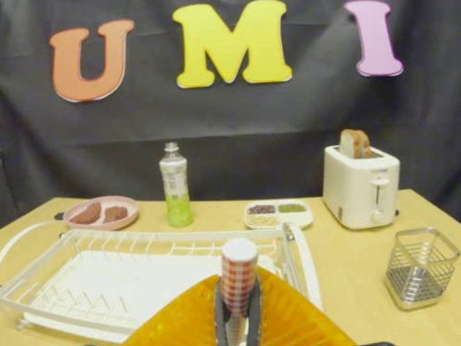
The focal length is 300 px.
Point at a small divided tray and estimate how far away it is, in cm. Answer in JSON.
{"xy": [279, 214], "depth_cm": 70.2}
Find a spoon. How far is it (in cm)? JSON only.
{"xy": [238, 279], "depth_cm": 10.4}
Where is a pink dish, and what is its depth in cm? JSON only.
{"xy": [103, 214], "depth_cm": 71.5}
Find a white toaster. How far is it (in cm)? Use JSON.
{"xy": [360, 186], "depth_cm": 57.6}
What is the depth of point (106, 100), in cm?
86.8
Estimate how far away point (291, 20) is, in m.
0.836
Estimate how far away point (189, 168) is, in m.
0.914
